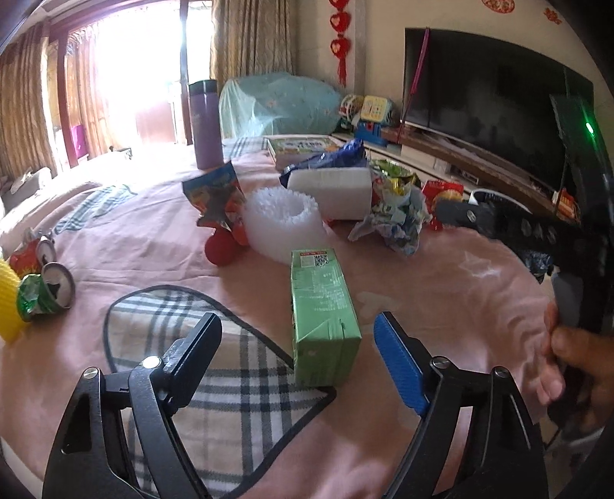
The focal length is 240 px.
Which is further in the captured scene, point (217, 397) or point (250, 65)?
point (250, 65)

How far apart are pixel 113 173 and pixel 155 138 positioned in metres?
2.285

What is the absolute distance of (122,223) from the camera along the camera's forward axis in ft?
0.934

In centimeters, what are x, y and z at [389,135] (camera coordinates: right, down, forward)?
(56.7, -70.9, 123.1)

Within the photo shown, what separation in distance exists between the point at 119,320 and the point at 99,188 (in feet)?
1.508

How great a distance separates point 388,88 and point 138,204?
1.849 metres

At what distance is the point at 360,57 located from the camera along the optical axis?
1385 mm

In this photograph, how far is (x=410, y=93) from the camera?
3.329ft

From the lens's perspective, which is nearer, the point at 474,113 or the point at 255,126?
the point at 474,113

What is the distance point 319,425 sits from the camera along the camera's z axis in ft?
0.368

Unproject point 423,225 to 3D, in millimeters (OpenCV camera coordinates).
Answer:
(173, -36, 287)

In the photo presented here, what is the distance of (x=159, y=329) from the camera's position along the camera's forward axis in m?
0.157

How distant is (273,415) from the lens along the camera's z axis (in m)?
0.118

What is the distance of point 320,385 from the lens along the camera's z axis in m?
0.130

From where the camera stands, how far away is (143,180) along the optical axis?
42.3 centimetres

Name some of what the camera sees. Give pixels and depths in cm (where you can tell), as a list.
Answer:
- snack bag [217,196]: 20.4 cm
- green drink carton [324,319]: 11.4 cm
- white foam block [338,188]: 20.8 cm
- TV [499,108]
- pink tablecloth [441,276]: 21.0 cm
- yellow net sleeve [10,303]

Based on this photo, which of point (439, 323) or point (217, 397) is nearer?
point (217, 397)

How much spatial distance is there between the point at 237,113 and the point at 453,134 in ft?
5.486
